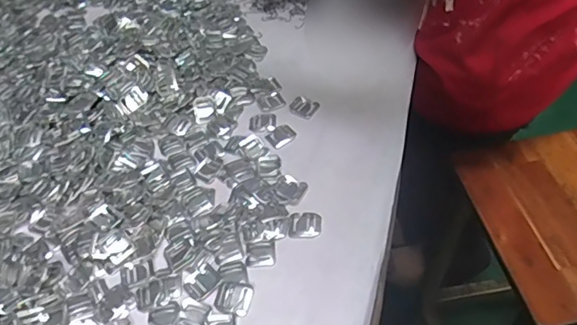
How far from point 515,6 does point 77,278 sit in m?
0.578

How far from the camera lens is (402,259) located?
131.4 centimetres

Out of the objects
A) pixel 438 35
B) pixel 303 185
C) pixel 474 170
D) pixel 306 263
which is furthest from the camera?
pixel 474 170

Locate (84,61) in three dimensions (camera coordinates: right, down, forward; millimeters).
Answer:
(-292, -144, 707)

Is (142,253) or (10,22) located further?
(10,22)

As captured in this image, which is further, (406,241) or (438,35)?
(406,241)

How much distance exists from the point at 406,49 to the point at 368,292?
391 mm

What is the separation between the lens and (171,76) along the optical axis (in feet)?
2.248

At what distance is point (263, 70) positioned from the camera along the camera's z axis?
72.2 centimetres

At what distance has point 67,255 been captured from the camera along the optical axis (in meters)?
0.535

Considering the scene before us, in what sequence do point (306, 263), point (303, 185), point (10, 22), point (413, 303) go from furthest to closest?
1. point (413, 303)
2. point (10, 22)
3. point (303, 185)
4. point (306, 263)

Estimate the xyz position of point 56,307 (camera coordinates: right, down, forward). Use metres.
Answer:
(-0.225, 0.140, 0.481)

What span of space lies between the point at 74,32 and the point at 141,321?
0.509m

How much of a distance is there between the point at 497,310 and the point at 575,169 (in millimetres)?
564

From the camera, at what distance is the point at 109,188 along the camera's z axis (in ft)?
1.914

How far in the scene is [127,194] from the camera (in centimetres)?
57.6

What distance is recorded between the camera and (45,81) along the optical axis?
70.2 cm

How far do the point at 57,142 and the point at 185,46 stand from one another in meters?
0.226

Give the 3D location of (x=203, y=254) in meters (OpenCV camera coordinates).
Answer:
(-0.089, 0.097, 0.521)

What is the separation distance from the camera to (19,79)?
0.737 m

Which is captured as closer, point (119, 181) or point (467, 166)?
point (119, 181)

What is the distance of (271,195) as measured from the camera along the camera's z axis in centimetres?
56.1

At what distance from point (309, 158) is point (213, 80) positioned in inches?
7.54
